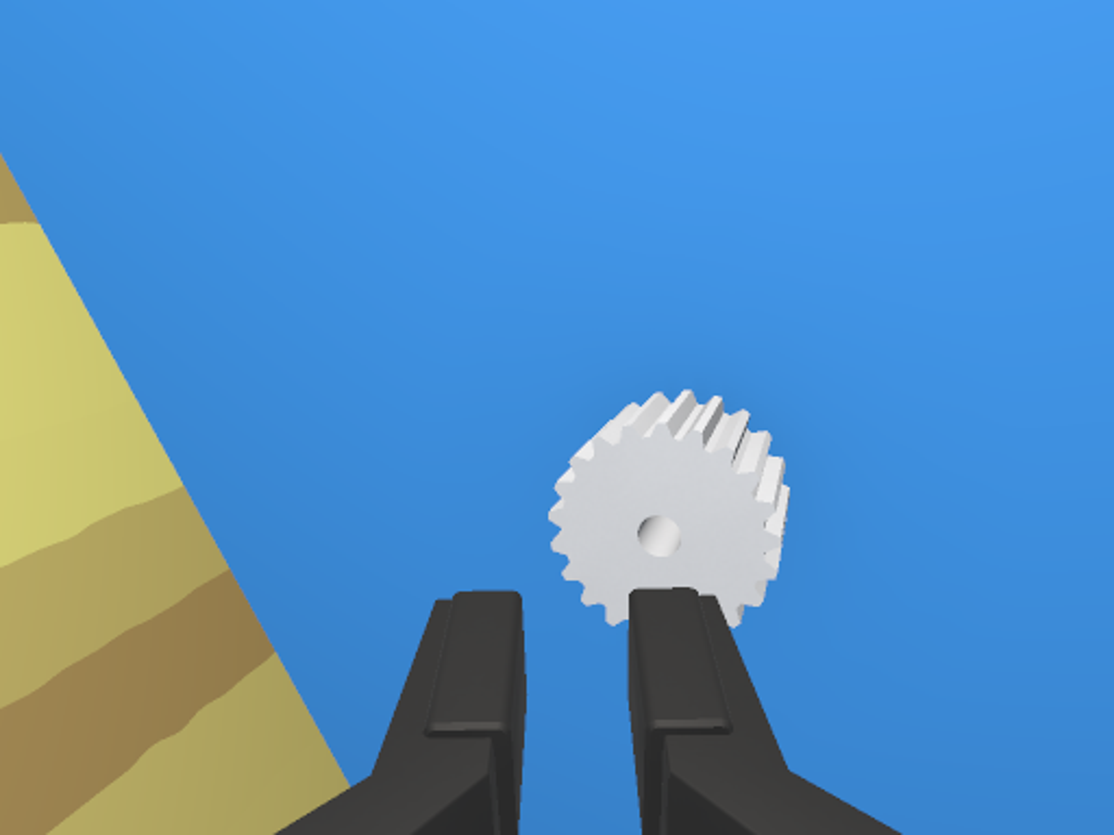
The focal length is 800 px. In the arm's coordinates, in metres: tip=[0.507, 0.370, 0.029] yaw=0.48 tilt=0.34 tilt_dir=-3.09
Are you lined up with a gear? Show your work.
Gear: at (682, 492)
Where the gripper would land: (632, 549)
Gap right in the image ~ 0.008 m
Gap up in the image ~ 0.011 m
Image right, in the arm's axes = (cos(yaw), sin(yaw)) = (cos(0.48), sin(0.48)) = (0.887, 0.462)
Image up, in the arm's axes = (-sin(yaw), cos(yaw)) = (-0.462, 0.887)
Move = gap right * image right + gap up * image up = 0.008 * (0.887, 0.462) + 0.011 * (-0.462, 0.887) = (0.002, 0.013) m
Target = tip + move = (0.507, 0.370) + (0.002, 0.013) = (0.509, 0.383) m
Distance to move = sqrt(0.002**2 + 0.013**2) = 0.013 m
Lined up (within 0.02 m)? 0.013 < 0.02, so yes
